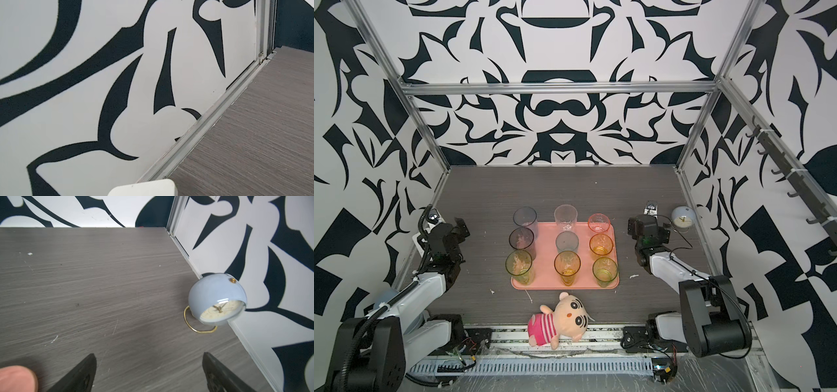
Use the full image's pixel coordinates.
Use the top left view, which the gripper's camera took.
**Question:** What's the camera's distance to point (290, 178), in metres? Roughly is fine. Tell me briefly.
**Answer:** Maybe 0.24 m.

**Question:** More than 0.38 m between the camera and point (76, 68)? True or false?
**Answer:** false

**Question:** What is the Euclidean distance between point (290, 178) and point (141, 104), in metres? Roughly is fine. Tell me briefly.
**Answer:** Estimated: 0.21 m.

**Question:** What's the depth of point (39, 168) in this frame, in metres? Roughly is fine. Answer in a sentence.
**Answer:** It's roughly 0.27 m from the lens.

